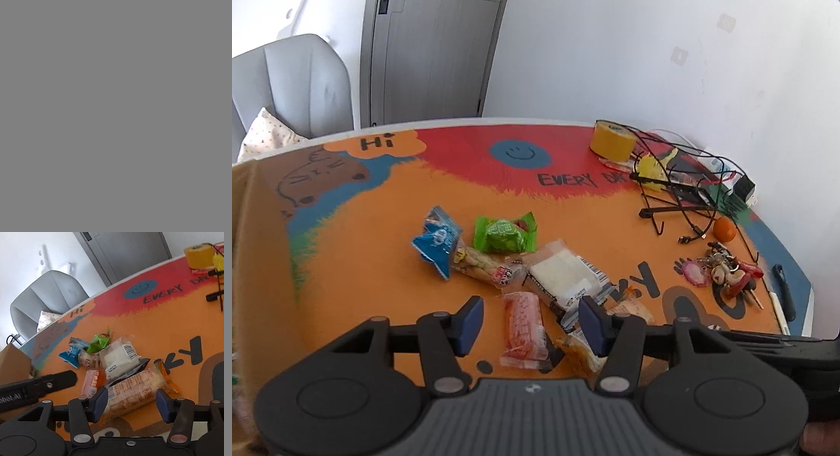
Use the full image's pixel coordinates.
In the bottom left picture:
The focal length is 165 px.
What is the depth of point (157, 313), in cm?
30.6
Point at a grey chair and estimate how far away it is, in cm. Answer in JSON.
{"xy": [49, 294], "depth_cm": 88.1}
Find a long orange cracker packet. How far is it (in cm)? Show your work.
Position in the image: (133, 391)
Edges: (127, 378), (139, 407)
Size in pixels = sqrt((139 - 127)**2 + (407 - 378)**2) = 31 px
Real size ~ 3.7 cm
Distance = focal length * real size / size in pixels = 165 * 3.7 / 31 = 19.7 cm
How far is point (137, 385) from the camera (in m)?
0.186
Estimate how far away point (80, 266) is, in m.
1.643
